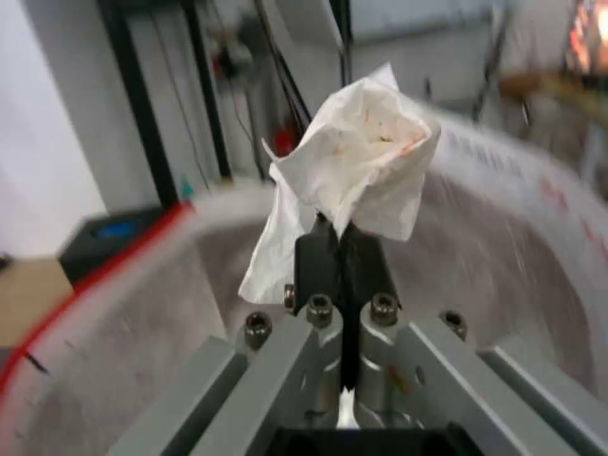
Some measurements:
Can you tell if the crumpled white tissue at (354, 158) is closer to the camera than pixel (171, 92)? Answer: yep
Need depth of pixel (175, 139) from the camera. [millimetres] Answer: around 1146 millimetres
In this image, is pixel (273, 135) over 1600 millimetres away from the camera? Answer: yep
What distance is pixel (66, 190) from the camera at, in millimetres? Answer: around 779 millimetres
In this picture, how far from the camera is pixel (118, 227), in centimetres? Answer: around 72.4 centimetres
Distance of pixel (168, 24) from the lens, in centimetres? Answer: around 107.6 centimetres
